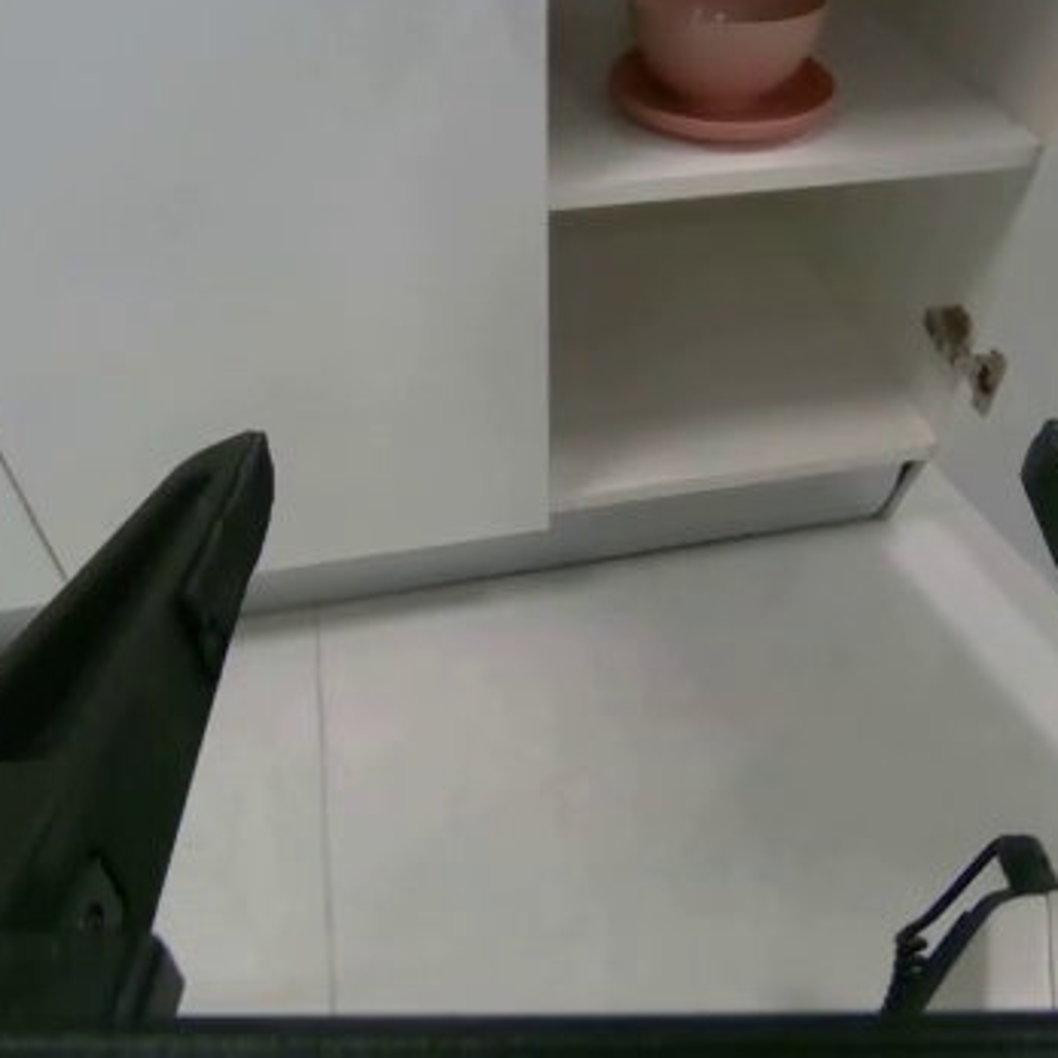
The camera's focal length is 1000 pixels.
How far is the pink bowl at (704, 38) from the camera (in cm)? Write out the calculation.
Actual size ≈ 11.6 cm
Endpoints: (638, 38), (815, 38)
Apparent size = 815 - 638 = 177 px
Distance = focal length * actual size / apparent size = 1000 * 11.6 / 177 = 65.5 cm
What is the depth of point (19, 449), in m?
0.632
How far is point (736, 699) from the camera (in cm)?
79.3
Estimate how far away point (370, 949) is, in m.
0.652
